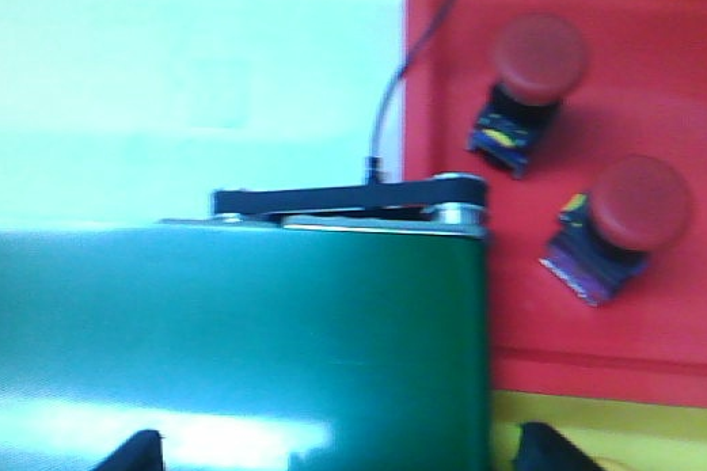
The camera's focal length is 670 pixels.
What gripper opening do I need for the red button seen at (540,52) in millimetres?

36

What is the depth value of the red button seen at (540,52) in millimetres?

273

